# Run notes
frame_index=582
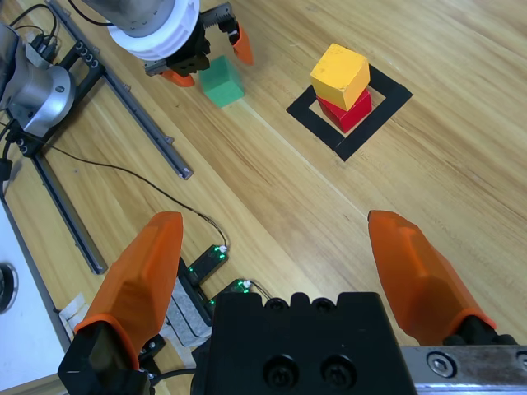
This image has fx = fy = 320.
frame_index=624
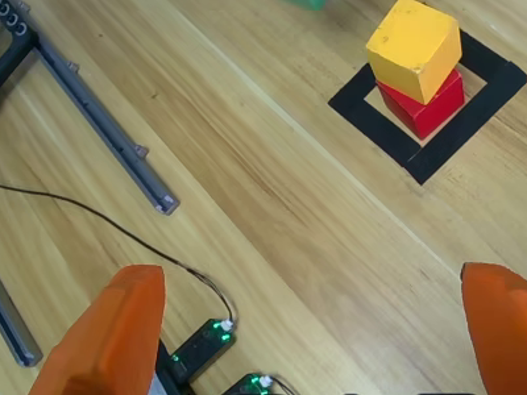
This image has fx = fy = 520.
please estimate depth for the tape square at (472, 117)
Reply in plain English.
It's about 359 mm away.
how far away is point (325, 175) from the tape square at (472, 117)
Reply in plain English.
About 111 mm, straight-line.
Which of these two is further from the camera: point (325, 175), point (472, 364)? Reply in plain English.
The farther one is point (325, 175).
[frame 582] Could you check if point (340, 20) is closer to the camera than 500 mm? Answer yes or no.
Yes
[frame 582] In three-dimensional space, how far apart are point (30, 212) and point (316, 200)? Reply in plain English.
Roughly 491 mm.
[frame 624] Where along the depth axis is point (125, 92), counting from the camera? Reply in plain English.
Roughly 502 mm from the viewpoint.
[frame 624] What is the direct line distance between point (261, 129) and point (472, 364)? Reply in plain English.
I get 239 mm.
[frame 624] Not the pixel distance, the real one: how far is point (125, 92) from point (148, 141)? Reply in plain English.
Roughly 60 mm in a straight line.
